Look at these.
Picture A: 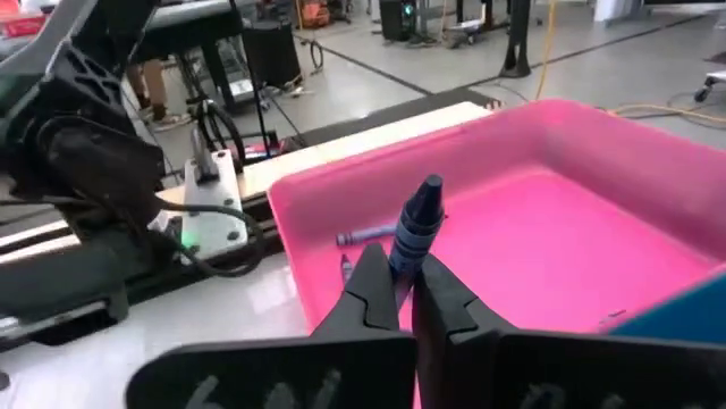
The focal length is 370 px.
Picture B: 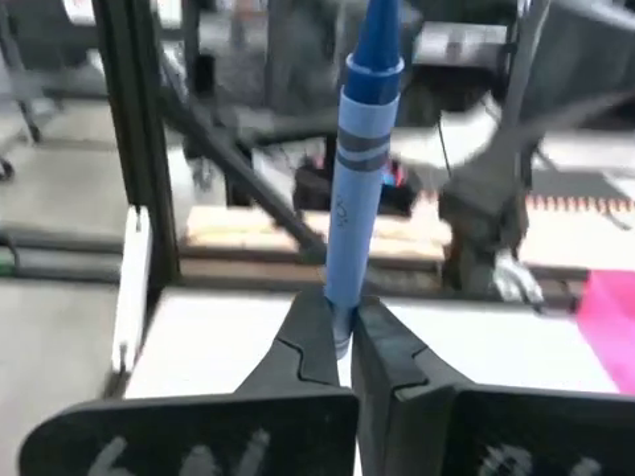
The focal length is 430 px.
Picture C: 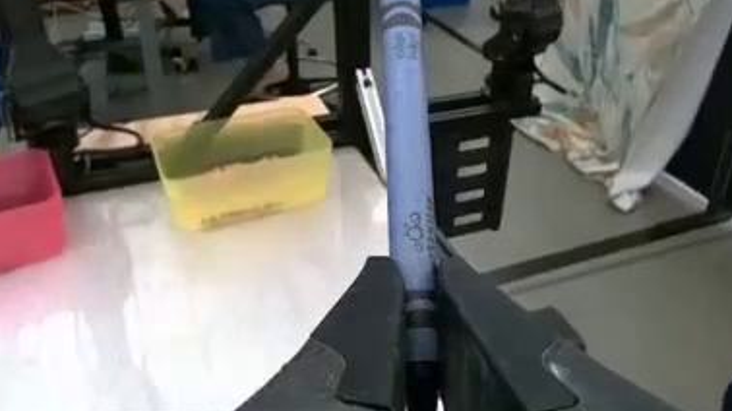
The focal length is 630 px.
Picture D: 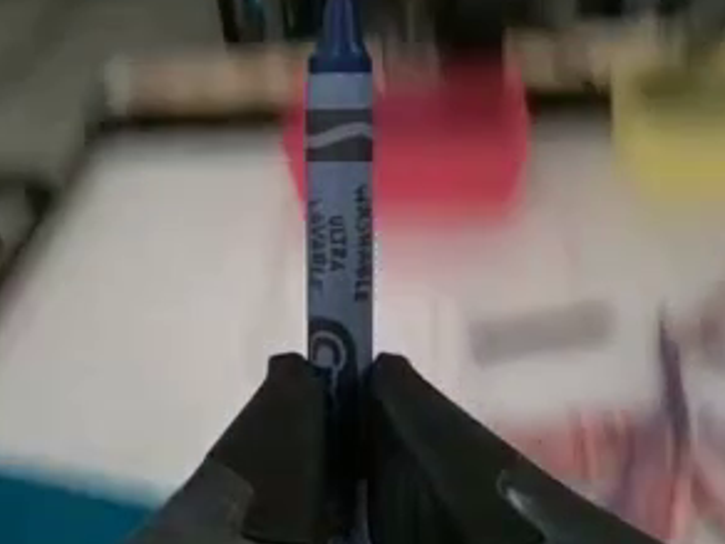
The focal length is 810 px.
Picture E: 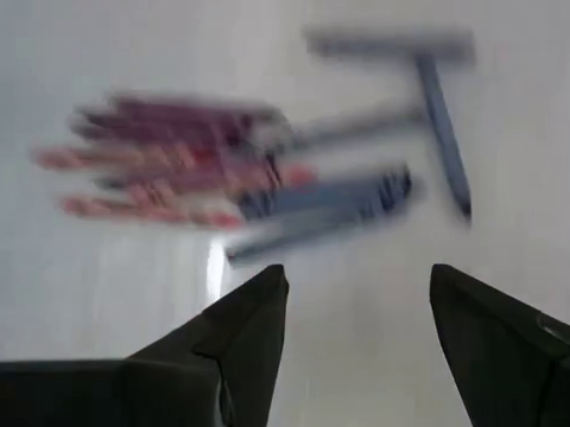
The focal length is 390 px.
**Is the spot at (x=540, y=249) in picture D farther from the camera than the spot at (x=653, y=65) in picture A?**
No.

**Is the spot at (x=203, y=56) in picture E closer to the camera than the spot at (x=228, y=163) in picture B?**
Yes.

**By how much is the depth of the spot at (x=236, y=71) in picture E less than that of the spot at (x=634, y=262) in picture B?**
39.7 centimeters.

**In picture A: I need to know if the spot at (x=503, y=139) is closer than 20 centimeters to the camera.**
No.

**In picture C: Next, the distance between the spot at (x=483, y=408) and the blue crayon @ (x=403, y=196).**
About 4.1 centimeters.

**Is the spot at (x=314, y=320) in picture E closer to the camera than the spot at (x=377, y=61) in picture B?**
No.

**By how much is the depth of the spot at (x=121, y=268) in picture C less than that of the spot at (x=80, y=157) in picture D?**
20.6 centimeters.

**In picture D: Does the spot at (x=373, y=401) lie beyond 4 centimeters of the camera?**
Yes.

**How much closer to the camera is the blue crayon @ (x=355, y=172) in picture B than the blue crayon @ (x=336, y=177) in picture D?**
2.1 centimeters.

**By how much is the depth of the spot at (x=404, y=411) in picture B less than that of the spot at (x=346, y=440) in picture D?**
3.2 centimeters.

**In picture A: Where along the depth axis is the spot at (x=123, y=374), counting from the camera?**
About 22.5 centimeters.

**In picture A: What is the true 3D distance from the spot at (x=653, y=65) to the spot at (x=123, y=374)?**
About 383.7 centimeters.

